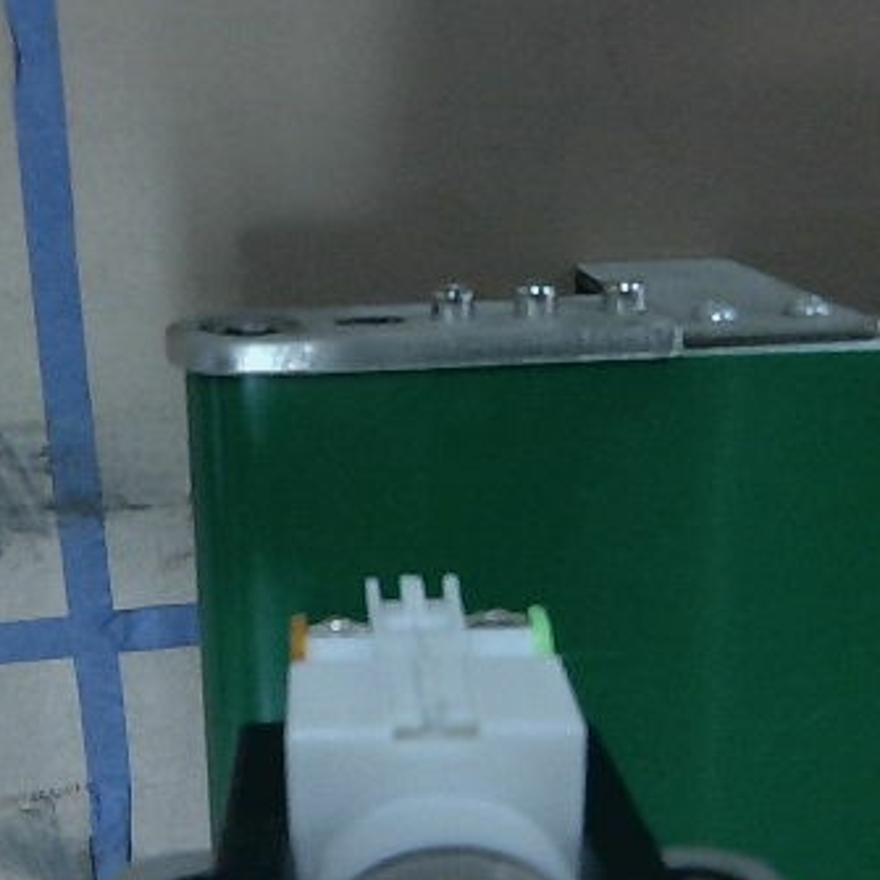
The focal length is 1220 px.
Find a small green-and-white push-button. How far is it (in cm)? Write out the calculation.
Pixel: (424, 736)
Opposite edges: (284, 787), (584, 778)
Span in pixels = sqrt((584 - 284)**2 + (787 - 778)**2) = 300 px
Real span ~ 3.0 cm
Depth = focal length * real span / span in pixels = 1220 * 3.0 / 300 = 12.2 cm
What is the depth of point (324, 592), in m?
0.201
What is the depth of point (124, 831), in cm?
28.6
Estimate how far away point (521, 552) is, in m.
0.202
